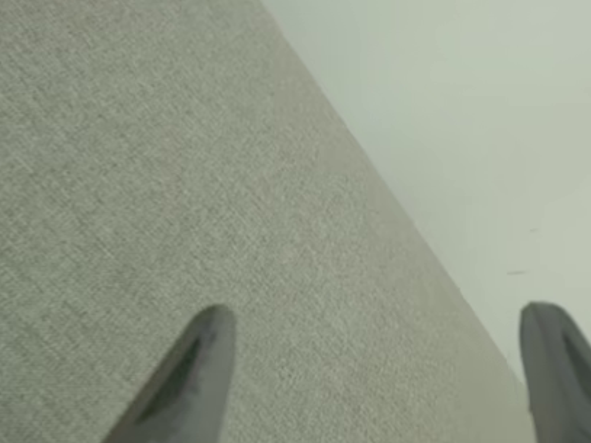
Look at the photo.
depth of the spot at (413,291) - 15.7 inches
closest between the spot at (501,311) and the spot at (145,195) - the spot at (145,195)
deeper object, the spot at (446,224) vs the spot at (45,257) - the spot at (446,224)
